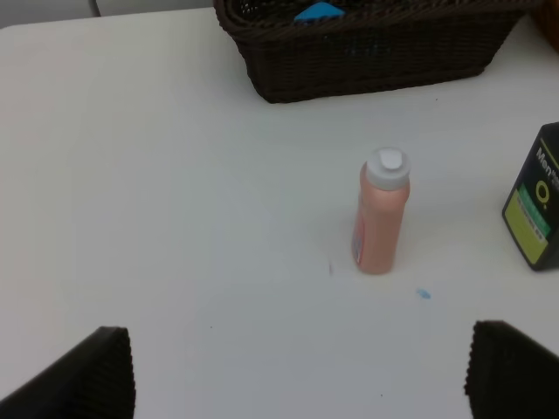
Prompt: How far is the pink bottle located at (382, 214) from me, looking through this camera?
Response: 35.8 centimeters

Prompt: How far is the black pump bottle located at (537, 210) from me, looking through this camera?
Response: 38.9 centimeters

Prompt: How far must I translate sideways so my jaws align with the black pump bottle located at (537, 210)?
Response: 18.2 centimeters right

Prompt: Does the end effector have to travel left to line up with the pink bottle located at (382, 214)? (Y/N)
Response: N

